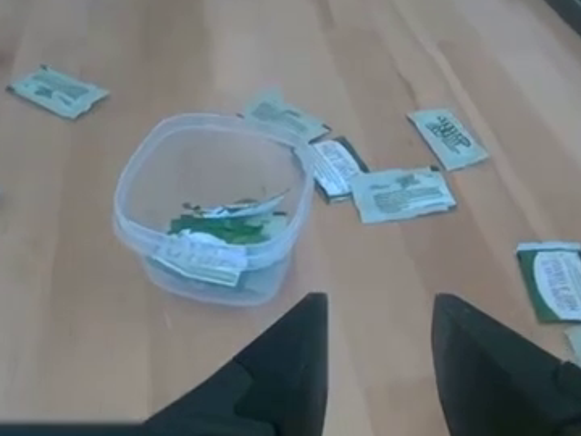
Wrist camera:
Is the green-and-white sachet @ x=555, y=273 or the paper @ x=459, y=150 nearer my end effector?
Answer: green-and-white sachet
